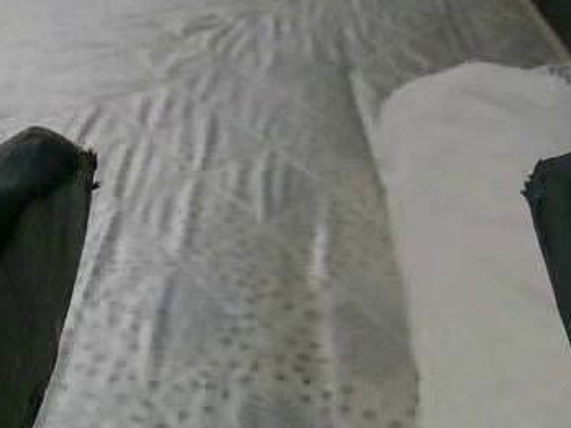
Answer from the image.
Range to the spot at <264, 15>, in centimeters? 100.7
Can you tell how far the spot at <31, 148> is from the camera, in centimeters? 8.4
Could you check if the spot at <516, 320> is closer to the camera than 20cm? no
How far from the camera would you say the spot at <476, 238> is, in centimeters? 48.9
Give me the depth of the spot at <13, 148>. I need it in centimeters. 8.4
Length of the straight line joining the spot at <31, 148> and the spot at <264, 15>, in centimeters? 97.1
